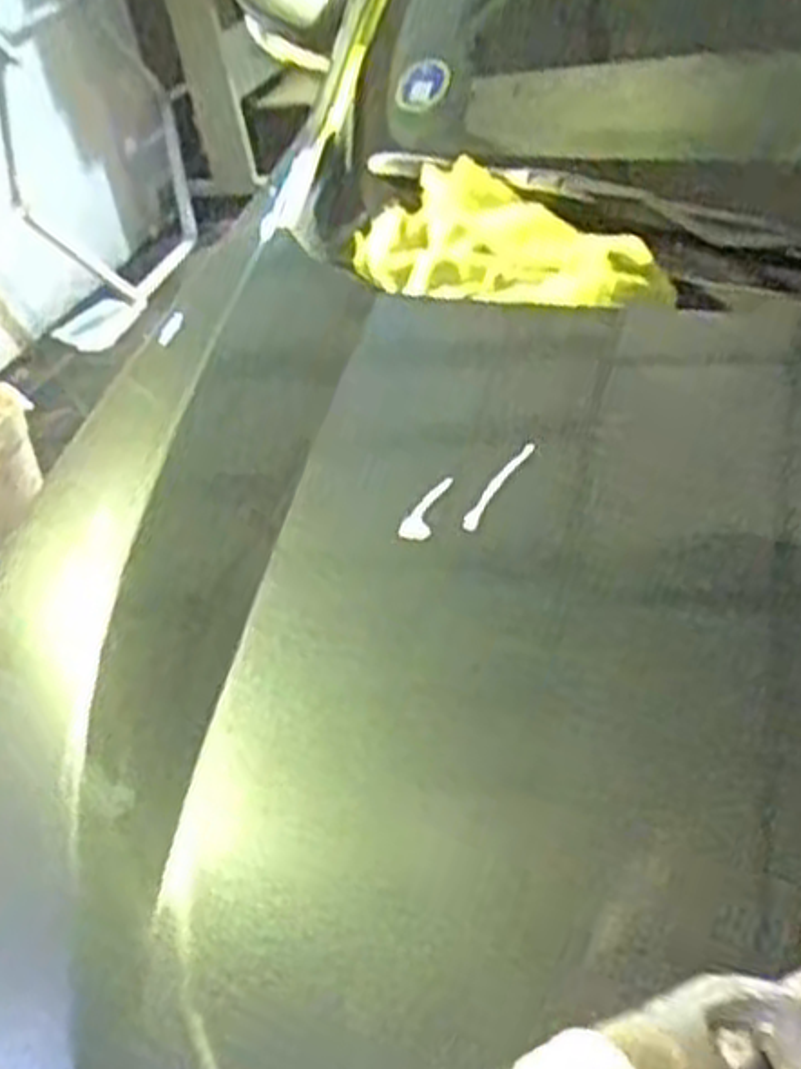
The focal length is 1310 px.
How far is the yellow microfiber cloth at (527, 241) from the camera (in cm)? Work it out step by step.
Edges: (351, 263), (675, 289)
Actual size ≈ 24.8 cm
Size in pixels = √((675 − 351)² + (289 − 263)²) = 325 px
Distance from the camera = focal length × actual size ÷ size in pixels = 1310 × 24.8 ÷ 325 = 100.0 cm
